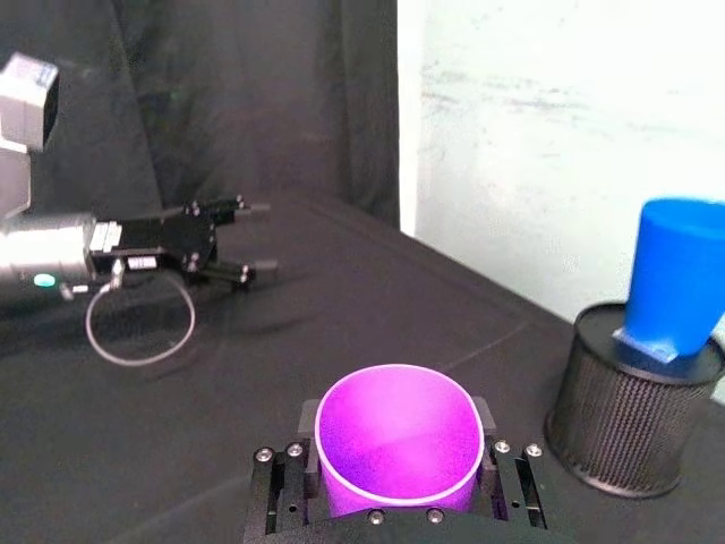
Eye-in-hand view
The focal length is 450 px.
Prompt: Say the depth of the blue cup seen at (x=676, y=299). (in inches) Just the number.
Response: 9.8

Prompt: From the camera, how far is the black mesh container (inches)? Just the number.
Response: 10.5

